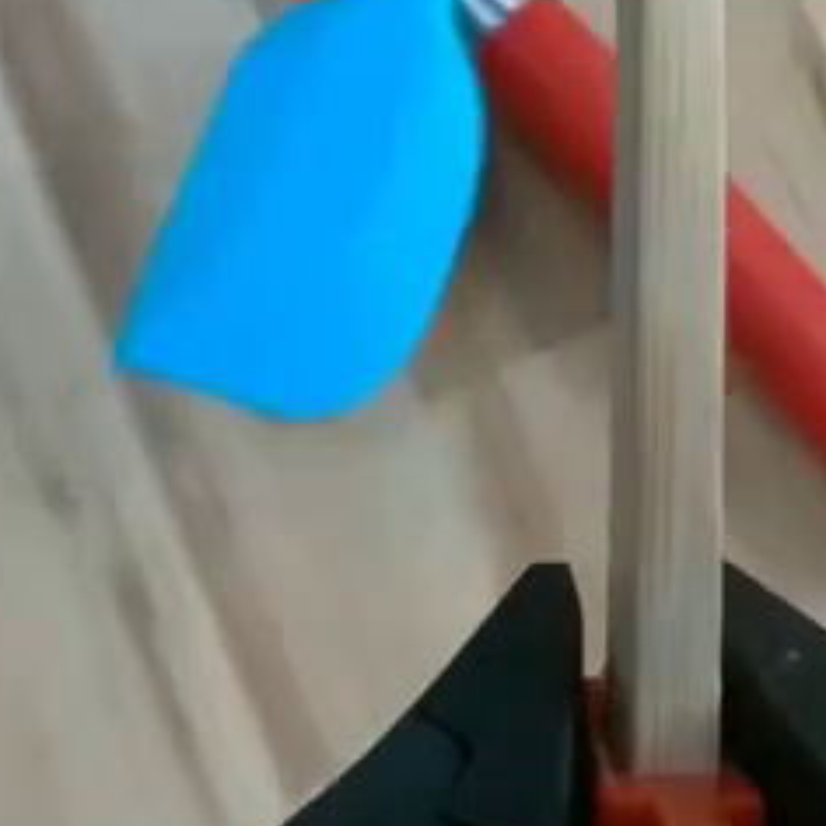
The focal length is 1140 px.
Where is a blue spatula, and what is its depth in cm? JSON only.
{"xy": [323, 204], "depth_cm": 15.4}
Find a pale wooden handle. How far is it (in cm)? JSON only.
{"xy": [666, 271], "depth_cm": 8.8}
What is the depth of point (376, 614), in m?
0.185
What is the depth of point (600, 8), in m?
0.196
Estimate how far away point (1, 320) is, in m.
0.187
